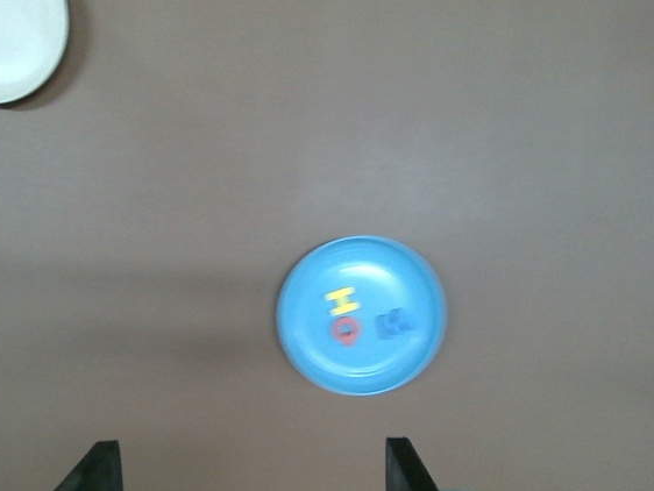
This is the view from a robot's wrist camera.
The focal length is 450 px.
Q1. Estimate how much forward motion is left before the fingertips draw level with the blue plate at (299, 337).
A1. 39.7 cm.

Q2. Would lining up on the blue plate at (299, 337) mean heading right?
A2. Yes.

